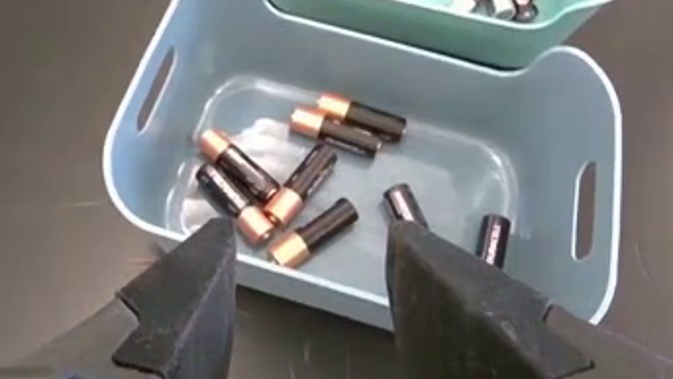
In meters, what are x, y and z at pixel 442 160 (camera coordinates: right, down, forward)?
(0.055, -0.016, 0.348)

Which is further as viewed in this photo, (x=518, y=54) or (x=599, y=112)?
(x=518, y=54)

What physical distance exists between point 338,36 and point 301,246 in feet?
0.350

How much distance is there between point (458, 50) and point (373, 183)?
0.088 metres

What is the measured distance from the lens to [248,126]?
1.112 ft

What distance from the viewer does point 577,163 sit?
0.982 ft

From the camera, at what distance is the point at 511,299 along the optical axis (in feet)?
0.262

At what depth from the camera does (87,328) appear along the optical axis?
6.6 centimetres

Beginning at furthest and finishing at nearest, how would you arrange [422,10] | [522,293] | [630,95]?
1. [630,95]
2. [422,10]
3. [522,293]

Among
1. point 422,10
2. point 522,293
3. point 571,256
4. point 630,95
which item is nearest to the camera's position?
point 522,293

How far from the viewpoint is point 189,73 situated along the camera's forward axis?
1.017ft

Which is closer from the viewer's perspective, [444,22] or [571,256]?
[571,256]

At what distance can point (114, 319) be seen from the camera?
6.8cm

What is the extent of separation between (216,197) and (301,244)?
0.049 m

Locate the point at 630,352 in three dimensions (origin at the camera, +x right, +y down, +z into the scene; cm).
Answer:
(2.9, 1.6, 6.9)

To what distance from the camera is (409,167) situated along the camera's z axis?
0.344 m

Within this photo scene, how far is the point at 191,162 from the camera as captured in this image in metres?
0.323

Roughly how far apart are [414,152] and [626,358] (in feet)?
0.927

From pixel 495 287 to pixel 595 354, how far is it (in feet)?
0.055

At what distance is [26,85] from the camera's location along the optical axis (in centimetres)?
33.3

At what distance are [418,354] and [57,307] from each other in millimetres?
244

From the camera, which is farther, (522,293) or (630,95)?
(630,95)

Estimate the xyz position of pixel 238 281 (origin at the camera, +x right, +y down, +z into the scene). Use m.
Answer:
(-0.046, 0.042, 0.294)
